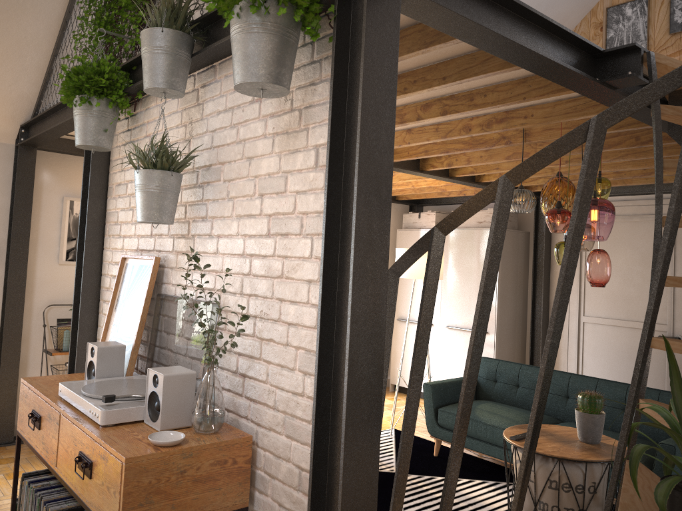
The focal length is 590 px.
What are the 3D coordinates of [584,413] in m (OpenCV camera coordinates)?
(1.37, 1.03, 3.32)

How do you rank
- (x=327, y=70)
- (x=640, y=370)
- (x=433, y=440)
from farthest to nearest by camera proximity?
(x=433, y=440)
(x=327, y=70)
(x=640, y=370)

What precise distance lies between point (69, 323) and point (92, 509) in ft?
11.1

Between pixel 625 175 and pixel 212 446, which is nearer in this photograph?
pixel 212 446

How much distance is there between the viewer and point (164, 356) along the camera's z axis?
2.52 m

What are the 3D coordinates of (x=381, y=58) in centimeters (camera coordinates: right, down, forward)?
(11, -47, 162)

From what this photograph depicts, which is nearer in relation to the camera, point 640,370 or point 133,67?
point 640,370

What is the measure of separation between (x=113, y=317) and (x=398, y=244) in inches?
190

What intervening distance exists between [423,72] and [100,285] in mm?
2085

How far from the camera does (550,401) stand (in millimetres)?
4670

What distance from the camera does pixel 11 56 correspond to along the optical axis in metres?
4.22

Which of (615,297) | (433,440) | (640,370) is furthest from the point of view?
(615,297)

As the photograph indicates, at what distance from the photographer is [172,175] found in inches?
90.5

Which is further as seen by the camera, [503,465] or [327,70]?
[503,465]

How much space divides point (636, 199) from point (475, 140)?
2.57 m

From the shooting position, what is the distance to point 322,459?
5.37 feet

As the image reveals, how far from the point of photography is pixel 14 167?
4.75 meters

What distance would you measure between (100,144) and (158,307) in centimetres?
93

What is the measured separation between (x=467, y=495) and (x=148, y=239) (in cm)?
280

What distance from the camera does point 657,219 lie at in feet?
7.42

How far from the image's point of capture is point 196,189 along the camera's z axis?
247 centimetres

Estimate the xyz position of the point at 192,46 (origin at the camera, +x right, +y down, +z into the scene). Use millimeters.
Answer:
(-600, -743, 2377)

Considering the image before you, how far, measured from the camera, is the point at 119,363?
2.51m
